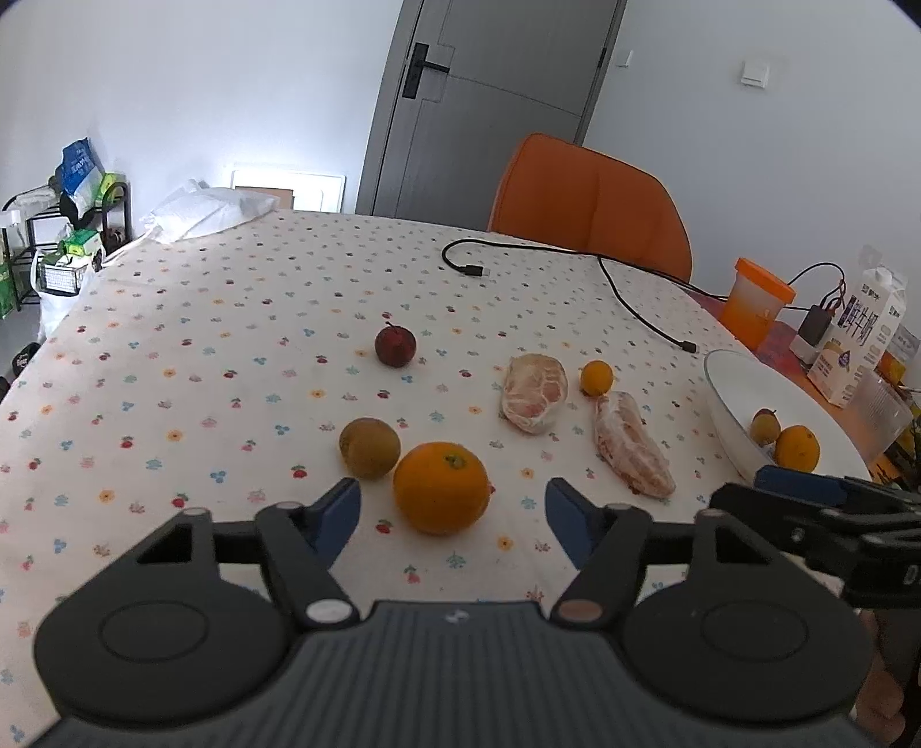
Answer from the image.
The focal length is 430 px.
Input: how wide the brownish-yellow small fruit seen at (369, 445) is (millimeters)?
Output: 26 millimetres
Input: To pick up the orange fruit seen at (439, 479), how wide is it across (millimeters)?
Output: 37 millimetres
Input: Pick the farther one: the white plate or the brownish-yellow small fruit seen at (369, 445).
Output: The white plate
